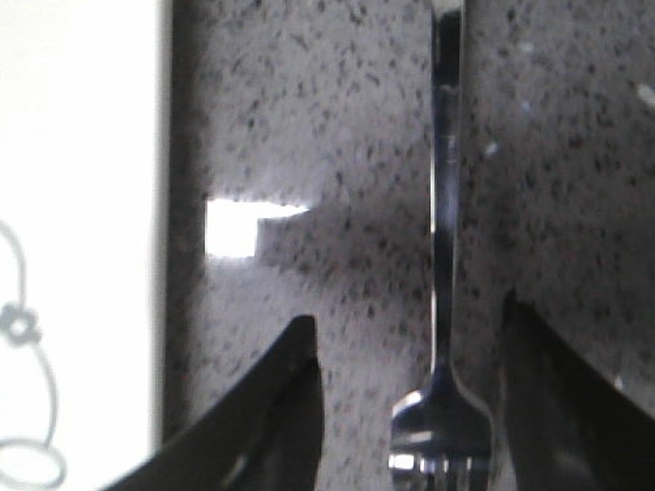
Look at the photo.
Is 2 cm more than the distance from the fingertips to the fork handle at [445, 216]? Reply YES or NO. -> NO.
